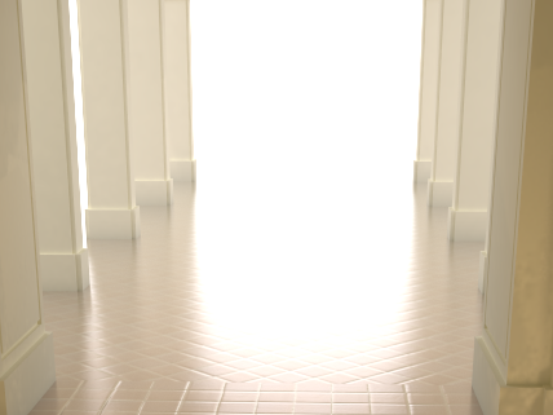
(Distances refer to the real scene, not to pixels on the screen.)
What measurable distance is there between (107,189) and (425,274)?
5.22 meters

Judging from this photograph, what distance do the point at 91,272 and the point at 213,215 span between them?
5.32 meters

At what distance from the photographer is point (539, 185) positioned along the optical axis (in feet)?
25.2

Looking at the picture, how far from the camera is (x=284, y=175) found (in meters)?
25.9

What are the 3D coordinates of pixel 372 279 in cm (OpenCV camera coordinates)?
(117, 87, 1389)

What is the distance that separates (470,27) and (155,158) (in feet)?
21.7

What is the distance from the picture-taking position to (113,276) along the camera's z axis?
14160 millimetres

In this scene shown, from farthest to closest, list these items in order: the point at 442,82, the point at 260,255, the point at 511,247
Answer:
1. the point at 442,82
2. the point at 260,255
3. the point at 511,247

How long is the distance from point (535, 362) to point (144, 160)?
45.0 ft

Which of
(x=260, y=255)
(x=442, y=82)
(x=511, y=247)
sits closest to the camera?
(x=511, y=247)

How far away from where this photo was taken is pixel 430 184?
811 inches

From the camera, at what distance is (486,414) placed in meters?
8.41

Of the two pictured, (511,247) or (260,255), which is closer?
(511,247)

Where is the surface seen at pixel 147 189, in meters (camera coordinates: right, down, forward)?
(-2.30, -0.30, 20.79)

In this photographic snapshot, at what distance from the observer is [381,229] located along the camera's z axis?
1792 cm

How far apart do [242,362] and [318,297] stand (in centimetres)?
290

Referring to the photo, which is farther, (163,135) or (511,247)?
(163,135)

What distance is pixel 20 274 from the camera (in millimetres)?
8708

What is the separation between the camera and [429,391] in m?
9.19

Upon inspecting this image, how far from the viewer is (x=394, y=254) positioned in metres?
15.7

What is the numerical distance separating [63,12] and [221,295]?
3456 millimetres

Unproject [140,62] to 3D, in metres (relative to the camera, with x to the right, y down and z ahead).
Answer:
(-2.35, -2.41, 20.55)
